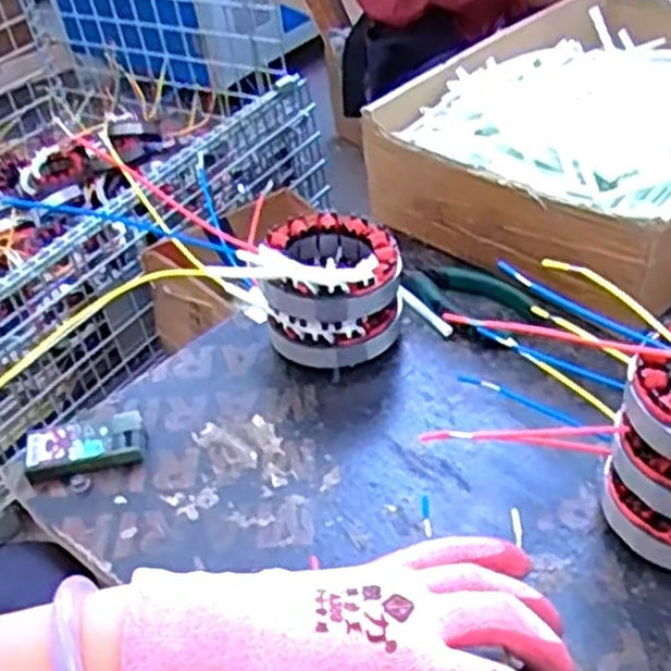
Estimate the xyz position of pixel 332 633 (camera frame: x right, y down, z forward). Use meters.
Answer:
(-0.001, 0.110, 0.302)

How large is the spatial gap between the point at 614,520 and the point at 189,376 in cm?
27.4

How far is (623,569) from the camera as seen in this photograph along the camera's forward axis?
1.340 ft

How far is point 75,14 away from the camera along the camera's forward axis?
1.559 m

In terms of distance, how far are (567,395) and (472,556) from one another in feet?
0.587

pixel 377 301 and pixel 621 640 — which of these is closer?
pixel 621 640

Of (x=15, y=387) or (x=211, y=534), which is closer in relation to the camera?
(x=211, y=534)

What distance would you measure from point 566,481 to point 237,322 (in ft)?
0.815

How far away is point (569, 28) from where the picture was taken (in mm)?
717

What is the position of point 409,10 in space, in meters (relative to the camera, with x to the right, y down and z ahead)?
(0.089, -0.381, 1.029)

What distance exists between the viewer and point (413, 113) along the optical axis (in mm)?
634

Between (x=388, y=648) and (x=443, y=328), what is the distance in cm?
28.6

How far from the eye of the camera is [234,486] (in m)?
0.475

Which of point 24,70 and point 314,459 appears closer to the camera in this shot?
point 314,459

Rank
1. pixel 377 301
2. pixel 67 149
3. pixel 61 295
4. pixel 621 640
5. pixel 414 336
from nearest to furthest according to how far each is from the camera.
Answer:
pixel 621 640 → pixel 377 301 → pixel 414 336 → pixel 61 295 → pixel 67 149

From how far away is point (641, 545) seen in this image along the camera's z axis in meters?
0.408

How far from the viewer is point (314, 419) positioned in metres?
0.509

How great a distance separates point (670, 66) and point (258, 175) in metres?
0.769

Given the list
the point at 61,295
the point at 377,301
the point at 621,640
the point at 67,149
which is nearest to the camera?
the point at 621,640

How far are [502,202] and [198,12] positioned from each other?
1103 mm

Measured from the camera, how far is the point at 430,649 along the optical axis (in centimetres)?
30.4

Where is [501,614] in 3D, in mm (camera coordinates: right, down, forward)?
(66, 111, 323)

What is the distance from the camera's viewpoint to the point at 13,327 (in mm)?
1071
